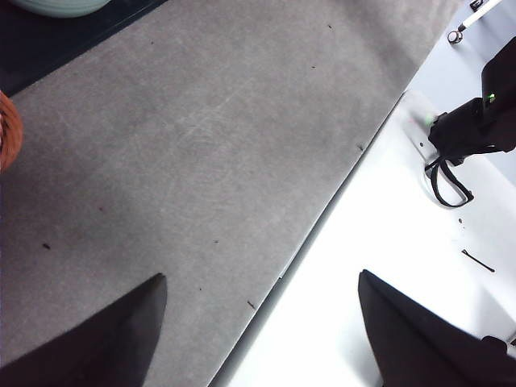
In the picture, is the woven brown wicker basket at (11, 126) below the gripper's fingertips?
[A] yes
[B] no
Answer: B
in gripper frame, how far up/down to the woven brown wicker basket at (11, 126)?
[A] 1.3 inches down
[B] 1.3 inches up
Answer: B
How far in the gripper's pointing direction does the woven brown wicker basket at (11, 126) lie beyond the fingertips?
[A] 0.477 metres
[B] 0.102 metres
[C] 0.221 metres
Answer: B
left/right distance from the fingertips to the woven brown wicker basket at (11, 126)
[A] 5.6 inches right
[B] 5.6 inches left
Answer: B
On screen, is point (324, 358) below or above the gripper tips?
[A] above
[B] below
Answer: B
